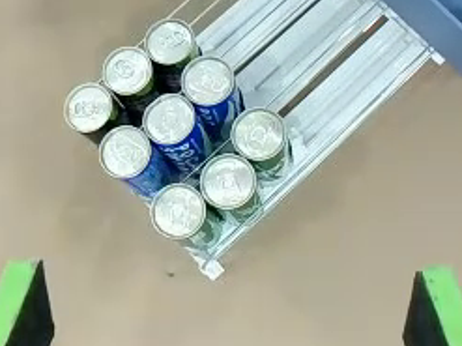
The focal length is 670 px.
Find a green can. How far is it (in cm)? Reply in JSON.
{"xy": [259, 133], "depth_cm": 62.6}
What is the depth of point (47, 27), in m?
0.855
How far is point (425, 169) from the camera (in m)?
0.732
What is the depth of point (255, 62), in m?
0.792
